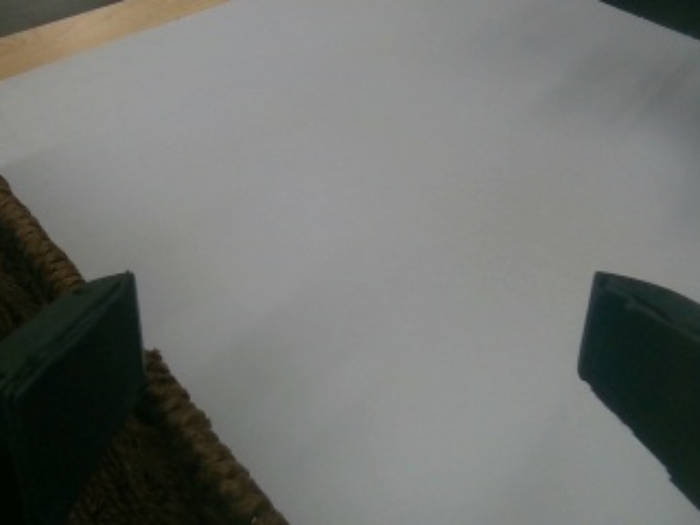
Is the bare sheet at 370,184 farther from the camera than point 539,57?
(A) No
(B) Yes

A

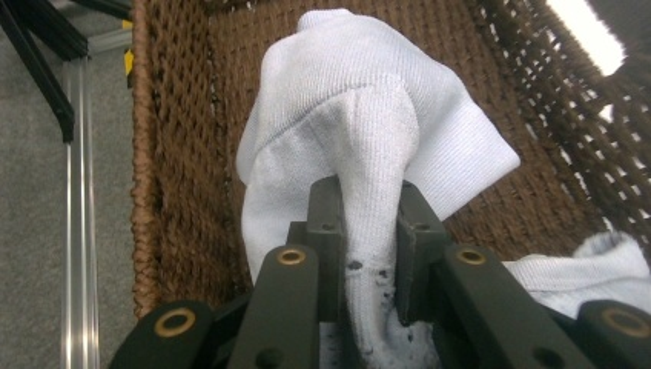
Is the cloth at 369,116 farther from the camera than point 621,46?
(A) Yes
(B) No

B

